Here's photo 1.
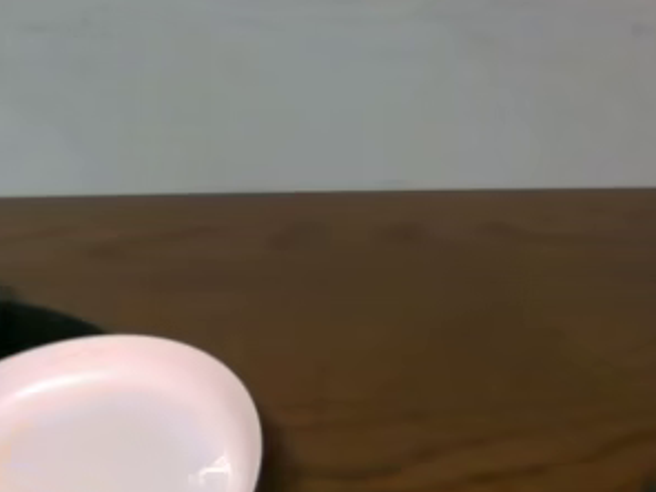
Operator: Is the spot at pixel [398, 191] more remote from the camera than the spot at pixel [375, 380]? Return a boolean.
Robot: True
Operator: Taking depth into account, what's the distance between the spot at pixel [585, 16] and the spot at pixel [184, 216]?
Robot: 33.9 centimetres.
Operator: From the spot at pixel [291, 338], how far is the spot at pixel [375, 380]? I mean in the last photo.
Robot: 6.1 centimetres.
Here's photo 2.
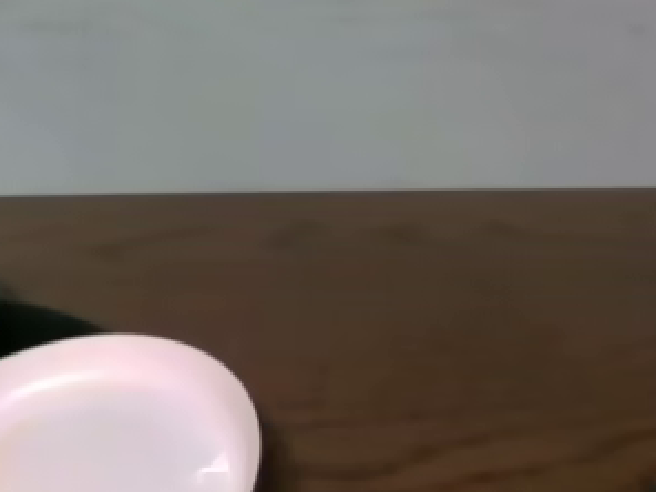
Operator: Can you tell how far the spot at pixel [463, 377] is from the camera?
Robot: 39.5 centimetres.
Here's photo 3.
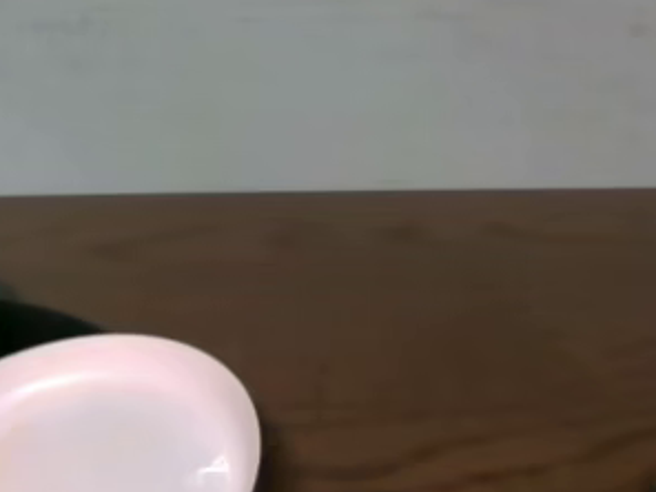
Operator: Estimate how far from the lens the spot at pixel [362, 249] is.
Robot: 52.7 centimetres.
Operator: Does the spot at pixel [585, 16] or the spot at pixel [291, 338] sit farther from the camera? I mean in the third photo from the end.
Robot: The spot at pixel [585, 16].
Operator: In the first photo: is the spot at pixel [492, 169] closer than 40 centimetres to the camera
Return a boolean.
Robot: False
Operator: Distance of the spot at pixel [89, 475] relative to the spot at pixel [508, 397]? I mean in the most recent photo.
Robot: 21.4 centimetres.
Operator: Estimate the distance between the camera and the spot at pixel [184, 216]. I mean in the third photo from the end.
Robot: 57.3 centimetres.
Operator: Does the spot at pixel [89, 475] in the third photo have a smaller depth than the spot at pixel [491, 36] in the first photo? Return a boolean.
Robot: True
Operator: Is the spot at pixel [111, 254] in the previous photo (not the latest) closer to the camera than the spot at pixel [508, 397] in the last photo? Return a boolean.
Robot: False
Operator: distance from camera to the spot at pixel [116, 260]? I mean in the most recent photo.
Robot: 50.4 centimetres.
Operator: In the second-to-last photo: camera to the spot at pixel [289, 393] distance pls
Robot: 37.8 centimetres.
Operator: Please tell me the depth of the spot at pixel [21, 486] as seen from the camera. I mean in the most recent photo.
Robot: 29.3 centimetres.
